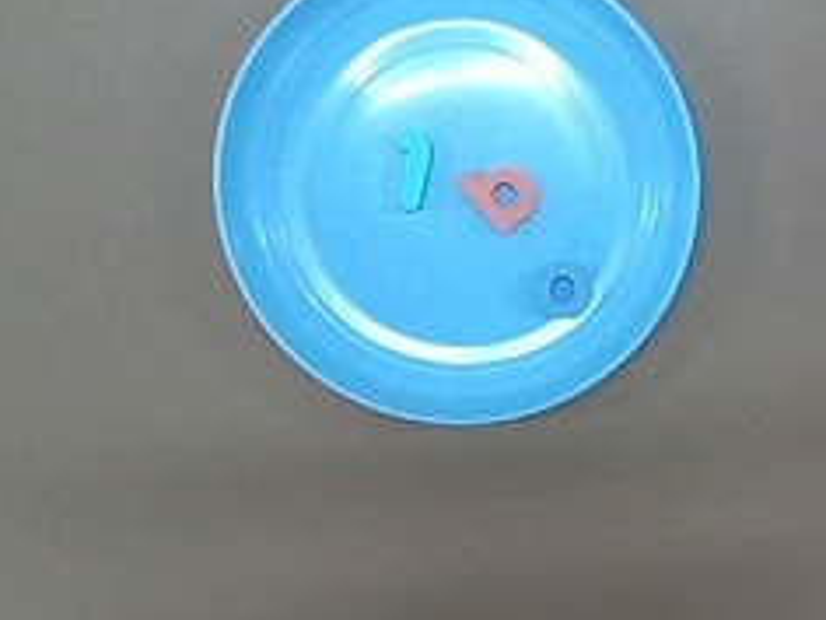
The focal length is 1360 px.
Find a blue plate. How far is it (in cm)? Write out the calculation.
Location: (456, 173)
Endpoints: (218, 182), (698, 182)
Apparent size = 698 - 218 = 480 px
True size ~ 19.5 cm
Distance from the camera = focal length * true size / apparent size = 1360 * 19.5 / 480 = 55.2 cm
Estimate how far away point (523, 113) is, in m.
0.568
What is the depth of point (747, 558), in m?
0.608
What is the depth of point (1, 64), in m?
0.561
